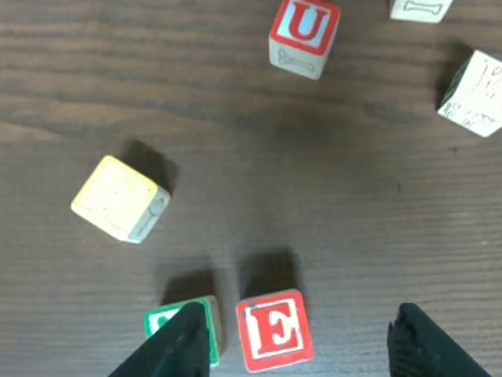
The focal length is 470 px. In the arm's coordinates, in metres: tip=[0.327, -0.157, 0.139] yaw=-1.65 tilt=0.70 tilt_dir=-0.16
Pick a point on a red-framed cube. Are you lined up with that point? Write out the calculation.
Red-framed cube: at (278, 347)
Going straight down, the gripper lands at: (276, 303)
Gap right in the picture ≈ 0.001 m
Gap up in the picture ≈ -0.018 m
Picture right, in the arm's axes = (cos(yaw), sin(yaw)) = (cos(-1.65), sin(-1.65)) = (-0.079, -0.997)
Picture up, in the arm's axes = (-sin(yaw), cos(yaw)) = (0.997, -0.079)
Move = gap right × picture right + gap up × picture up = 0.001 × (-0.079, -0.997) + (-0.018) × (0.997, -0.079) = (-0.018, 0.000) m
Target = tip + move = (0.327, -0.157) + (-0.018, 0.000) = (0.309, -0.157) m
Length of the move = √((-0.018)² + 0.000²) = 0.018 m
Lined up (within 0.02 m)? 0.018 < 0.02, so yes
